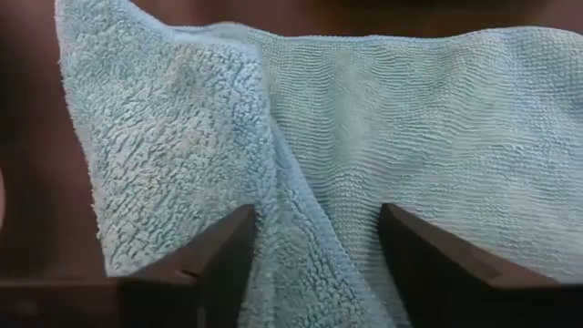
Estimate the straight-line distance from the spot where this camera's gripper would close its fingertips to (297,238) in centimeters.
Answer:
1.3

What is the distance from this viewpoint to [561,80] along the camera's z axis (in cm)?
11.6

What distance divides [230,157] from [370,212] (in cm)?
6.0

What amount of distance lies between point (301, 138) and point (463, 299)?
0.269 feet

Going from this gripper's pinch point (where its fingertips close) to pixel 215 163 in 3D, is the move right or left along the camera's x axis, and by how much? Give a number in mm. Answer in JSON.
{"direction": "left", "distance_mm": 42}

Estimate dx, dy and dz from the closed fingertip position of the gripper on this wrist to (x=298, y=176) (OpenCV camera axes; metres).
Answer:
(-0.009, -0.014, 0.010)

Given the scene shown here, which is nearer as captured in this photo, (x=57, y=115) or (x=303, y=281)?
(x=303, y=281)

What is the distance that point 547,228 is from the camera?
0.099m

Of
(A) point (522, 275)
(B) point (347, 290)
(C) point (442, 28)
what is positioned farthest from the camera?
(C) point (442, 28)

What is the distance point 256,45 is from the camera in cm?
14.1

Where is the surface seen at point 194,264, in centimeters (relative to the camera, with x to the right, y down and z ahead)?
(-2.1, 2.1, 6.2)

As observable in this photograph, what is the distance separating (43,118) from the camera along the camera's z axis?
5.29 inches

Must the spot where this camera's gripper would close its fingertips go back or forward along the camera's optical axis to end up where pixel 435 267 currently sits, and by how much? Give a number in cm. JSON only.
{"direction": "back", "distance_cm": 3.6}

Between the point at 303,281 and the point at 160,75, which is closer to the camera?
the point at 303,281

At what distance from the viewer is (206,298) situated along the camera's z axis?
5.9 centimetres

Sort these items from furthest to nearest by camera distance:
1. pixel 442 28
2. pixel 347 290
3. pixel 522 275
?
1. pixel 442 28
2. pixel 347 290
3. pixel 522 275

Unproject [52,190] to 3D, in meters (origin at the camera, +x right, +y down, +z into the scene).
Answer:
(-0.100, 0.010, 0.121)

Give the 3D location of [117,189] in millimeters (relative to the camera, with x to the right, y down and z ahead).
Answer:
(-71, 9, 118)

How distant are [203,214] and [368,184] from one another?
6.6 centimetres

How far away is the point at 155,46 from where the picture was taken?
0.141 meters

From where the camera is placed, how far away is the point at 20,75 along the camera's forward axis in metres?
0.145

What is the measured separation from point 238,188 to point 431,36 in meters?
0.108

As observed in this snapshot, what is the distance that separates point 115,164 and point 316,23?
0.108m

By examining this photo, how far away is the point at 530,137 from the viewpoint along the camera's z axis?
11.2cm

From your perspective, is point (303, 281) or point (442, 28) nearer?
point (303, 281)

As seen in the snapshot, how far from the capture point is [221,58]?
127mm

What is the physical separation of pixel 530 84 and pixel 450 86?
30 millimetres
